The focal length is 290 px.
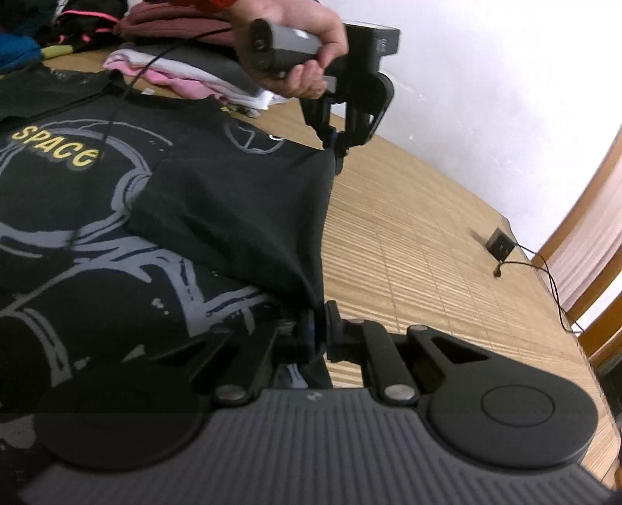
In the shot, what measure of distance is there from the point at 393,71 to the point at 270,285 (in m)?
0.712

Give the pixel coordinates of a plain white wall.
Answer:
(485,78)

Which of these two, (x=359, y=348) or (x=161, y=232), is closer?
(x=359, y=348)

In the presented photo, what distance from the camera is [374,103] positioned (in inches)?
9.71

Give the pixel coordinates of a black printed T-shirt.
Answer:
[116, 202]

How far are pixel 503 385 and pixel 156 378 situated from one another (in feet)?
0.283

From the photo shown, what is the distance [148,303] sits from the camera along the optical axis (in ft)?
0.388

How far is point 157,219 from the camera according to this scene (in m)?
0.140

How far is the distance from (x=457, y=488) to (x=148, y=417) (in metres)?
0.062

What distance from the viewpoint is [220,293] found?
14.0 cm

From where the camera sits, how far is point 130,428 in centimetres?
4.4

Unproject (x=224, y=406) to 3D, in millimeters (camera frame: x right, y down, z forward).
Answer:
(-21, 32, 57)

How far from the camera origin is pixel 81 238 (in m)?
0.125

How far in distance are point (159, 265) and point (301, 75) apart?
0.626 ft

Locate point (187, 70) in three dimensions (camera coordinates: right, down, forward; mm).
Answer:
(-202, -303, 346)

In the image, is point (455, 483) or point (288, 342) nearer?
point (455, 483)

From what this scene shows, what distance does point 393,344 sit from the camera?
85 mm

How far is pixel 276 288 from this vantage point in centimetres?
15.0

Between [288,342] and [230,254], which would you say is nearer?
[288,342]
